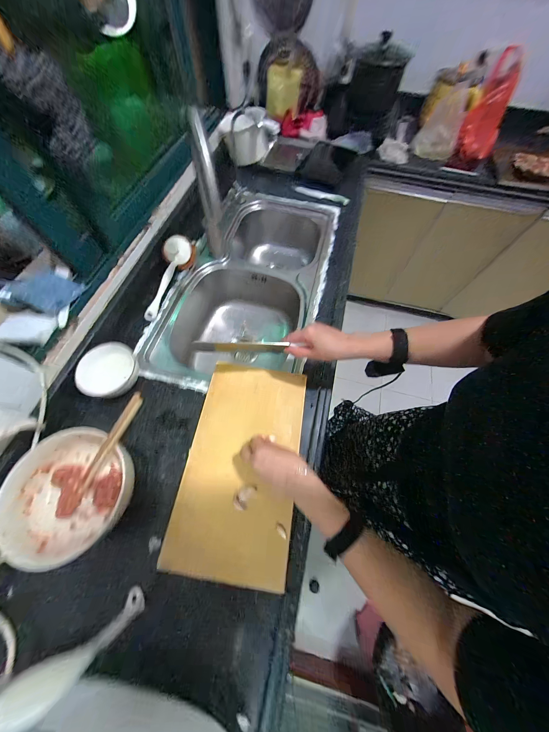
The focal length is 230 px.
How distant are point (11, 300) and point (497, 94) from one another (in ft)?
5.407

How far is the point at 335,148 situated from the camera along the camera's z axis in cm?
87.5

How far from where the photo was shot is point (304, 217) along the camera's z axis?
81.6cm

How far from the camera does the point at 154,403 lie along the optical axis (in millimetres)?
501

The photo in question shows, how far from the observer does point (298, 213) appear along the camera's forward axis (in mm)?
810

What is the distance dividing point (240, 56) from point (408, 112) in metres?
0.783

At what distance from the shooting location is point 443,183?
0.914 metres

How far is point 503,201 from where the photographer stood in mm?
906

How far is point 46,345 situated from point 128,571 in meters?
0.425

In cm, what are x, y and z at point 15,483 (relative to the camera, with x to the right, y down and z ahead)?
(-42.7, 19.4, 38.5)

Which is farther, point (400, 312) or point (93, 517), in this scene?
point (400, 312)

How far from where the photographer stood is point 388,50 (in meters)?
0.798

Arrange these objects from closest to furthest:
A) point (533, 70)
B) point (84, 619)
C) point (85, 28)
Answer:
1. point (84, 619)
2. point (85, 28)
3. point (533, 70)

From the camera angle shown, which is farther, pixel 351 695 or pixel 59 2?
pixel 351 695

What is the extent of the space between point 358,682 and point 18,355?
143.8 centimetres

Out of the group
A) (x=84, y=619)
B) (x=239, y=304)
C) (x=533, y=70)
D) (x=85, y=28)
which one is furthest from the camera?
(x=533, y=70)

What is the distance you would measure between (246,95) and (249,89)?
0.077 ft

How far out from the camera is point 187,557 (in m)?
0.368

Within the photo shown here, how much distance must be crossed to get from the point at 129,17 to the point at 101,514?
0.831m

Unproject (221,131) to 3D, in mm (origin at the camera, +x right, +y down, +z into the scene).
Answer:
(-188, -824, 820)

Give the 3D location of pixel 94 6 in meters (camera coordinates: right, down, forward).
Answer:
(-0.281, -0.561, 0.364)

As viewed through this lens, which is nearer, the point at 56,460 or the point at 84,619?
the point at 84,619

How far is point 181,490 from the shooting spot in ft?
1.333
